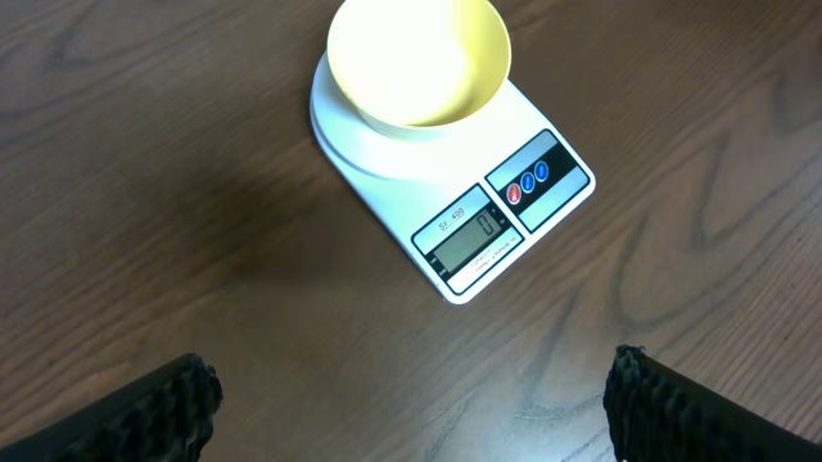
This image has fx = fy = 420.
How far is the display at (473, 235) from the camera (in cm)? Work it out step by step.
Actual size: about 5.1 cm
Opposite edges: (442, 262), (494, 218)
Size in pixels = sqrt((494 - 442)^2 + (262 - 218)^2) = 68 px
Distance from the camera = focal length * actual size / size in pixels = 420 * 5.1 / 68 = 31.5 cm
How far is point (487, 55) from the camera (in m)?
0.290
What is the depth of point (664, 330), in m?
0.313
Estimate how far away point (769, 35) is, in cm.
38.4
